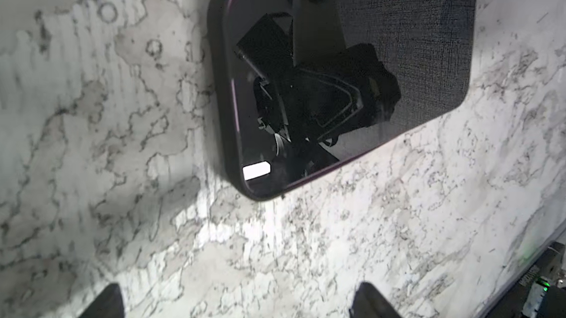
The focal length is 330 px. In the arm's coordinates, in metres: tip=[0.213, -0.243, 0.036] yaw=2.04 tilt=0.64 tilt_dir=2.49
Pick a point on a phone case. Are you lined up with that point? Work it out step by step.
Phone case: at (218, 75)
Spot straight below the gripper: (182, 248)
Error right in the picture ≈ 0.012 m
Error up in the picture ≈ 0.058 m
Picture right, in the arm's axes = (cos(yaw), sin(yaw)) = (cos(2.04), sin(2.04)) = (-0.452, 0.892)
Picture up, in the arm's axes = (-sin(yaw), cos(yaw)) = (-0.892, -0.452)
Move = error right · picture right + error up · picture up = 0.012 · (-0.452, 0.892) + 0.058 · (-0.892, -0.452) = (-0.057, -0.016) m
Goal = tip + move = (0.213, -0.243) + (-0.057, -0.016) = (0.156, -0.259) m
Length of the move = √((-0.057)² + (-0.016)²) = 0.059 m
Lined up (within 0.02 m)? 0.059 ≥ 0.02, so no
